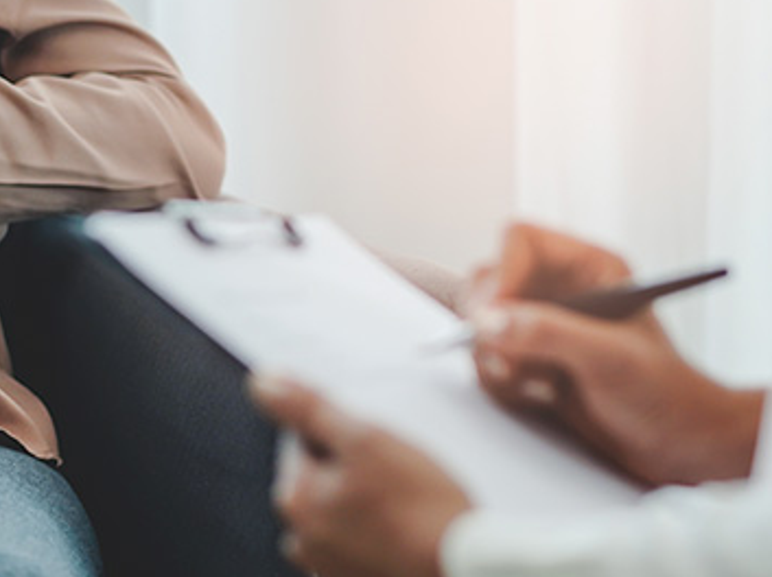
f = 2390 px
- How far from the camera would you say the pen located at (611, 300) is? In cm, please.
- 106.5 centimetres
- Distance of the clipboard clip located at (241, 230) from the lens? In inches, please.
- 45.2 inches
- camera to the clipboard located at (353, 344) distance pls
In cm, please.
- 107.6 centimetres
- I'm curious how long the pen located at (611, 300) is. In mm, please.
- 137 millimetres
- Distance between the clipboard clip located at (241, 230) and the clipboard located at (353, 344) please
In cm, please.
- 10.2 centimetres
